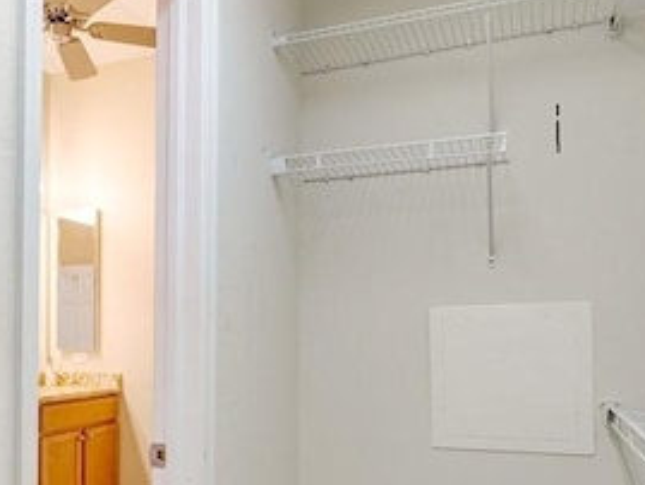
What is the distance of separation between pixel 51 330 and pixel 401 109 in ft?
9.27

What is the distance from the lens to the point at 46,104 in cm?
423

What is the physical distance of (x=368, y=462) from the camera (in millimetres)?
2225

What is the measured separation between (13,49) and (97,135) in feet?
11.4

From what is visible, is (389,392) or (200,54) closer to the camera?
(200,54)

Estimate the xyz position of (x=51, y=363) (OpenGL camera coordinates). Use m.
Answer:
(-1.75, -0.77, -4.10)

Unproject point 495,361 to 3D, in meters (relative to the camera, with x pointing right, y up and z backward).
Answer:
(0.50, -0.37, -2.19)

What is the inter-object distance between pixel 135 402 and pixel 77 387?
37 centimetres

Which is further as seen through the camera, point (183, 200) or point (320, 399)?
point (320, 399)

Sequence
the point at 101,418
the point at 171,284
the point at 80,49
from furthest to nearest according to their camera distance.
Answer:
1. the point at 101,418
2. the point at 80,49
3. the point at 171,284

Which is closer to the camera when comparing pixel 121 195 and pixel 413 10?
pixel 413 10

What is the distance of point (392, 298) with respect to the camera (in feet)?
7.49

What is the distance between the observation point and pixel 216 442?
1.64 metres

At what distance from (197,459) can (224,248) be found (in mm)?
541

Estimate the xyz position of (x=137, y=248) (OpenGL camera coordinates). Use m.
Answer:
(-1.15, -0.03, -4.10)

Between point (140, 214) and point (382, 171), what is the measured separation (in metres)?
2.22

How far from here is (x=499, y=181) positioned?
2.26 metres

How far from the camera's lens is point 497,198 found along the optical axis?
7.41 ft

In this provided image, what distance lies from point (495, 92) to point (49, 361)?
10.2 ft

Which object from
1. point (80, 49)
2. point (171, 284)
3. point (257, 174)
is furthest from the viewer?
point (80, 49)

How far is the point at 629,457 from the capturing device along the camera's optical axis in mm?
2077

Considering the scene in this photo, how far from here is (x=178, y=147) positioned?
5.41ft

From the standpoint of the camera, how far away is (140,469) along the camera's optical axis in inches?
154
